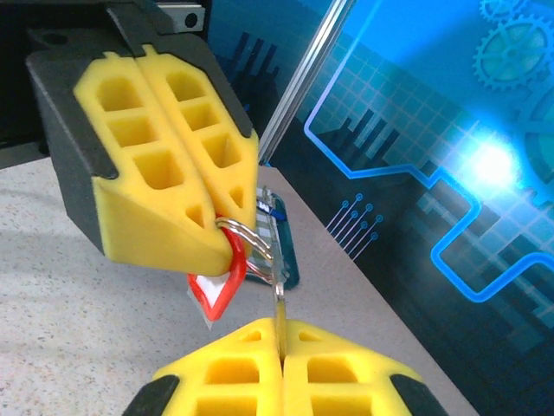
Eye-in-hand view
### Looking at this photo, is the point at [295, 251] or the key near [279, 305] farther from where the picture was taken? Reply in plain English.
The point at [295, 251] is further.

### Give the depth of the point at [86, 340] relative to the camera. Give it in m. A rough figure will do. Reply in plain English.
0.39 m or so.

### Is the camera closer to the point at [505, 28] than to the point at [299, 81]? Answer yes or no.
Yes

